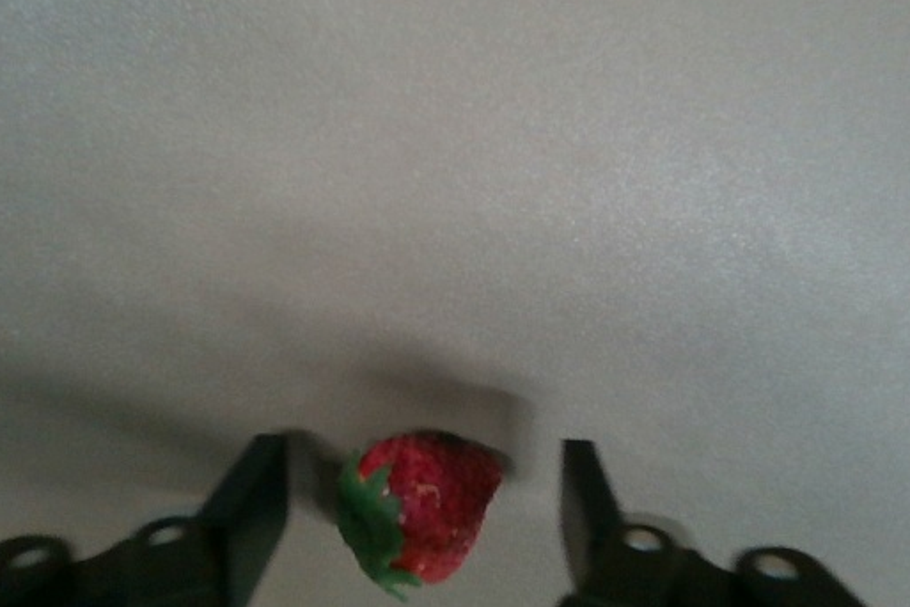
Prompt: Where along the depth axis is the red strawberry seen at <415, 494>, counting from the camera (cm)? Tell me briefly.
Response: The z-distance from the camera to the red strawberry seen at <415, 494> is 13.6cm.

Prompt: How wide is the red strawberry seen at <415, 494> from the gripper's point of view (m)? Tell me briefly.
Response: The real width of the red strawberry seen at <415, 494> is roughly 0.030m.

